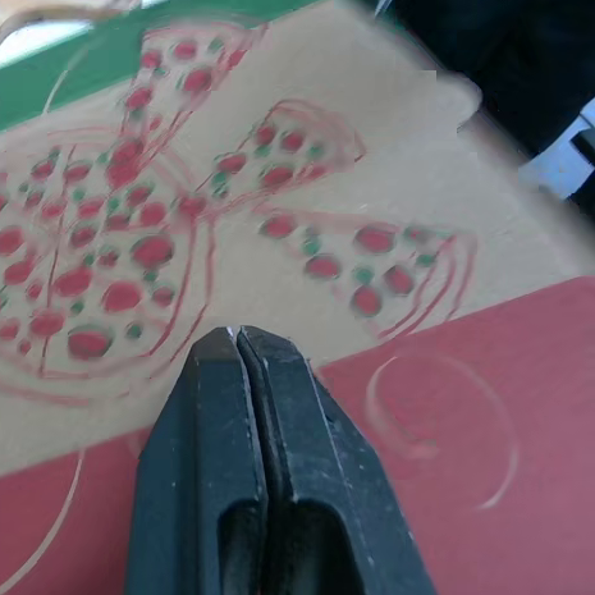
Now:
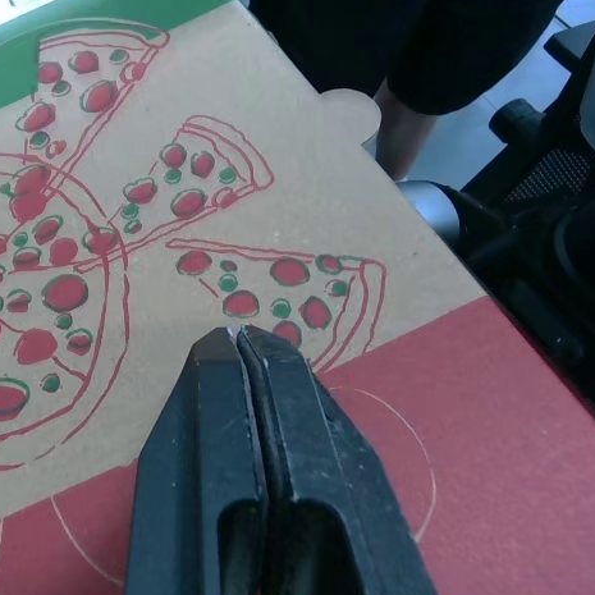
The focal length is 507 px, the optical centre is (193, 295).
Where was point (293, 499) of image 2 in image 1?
on the gripper
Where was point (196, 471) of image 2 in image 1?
on the gripper
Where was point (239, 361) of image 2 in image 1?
on the gripper
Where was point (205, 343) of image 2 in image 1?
on the gripper
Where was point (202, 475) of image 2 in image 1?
on the gripper
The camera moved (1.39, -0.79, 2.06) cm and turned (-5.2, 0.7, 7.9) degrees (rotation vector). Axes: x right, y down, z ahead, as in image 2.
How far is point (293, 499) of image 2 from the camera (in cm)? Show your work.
Match in image 1: it moves with the camera, so can't triangulate
Depth: about 5.7 cm
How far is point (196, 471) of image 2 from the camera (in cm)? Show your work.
Match in image 1: it moves with the camera, so can't triangulate
Depth: about 6.1 cm
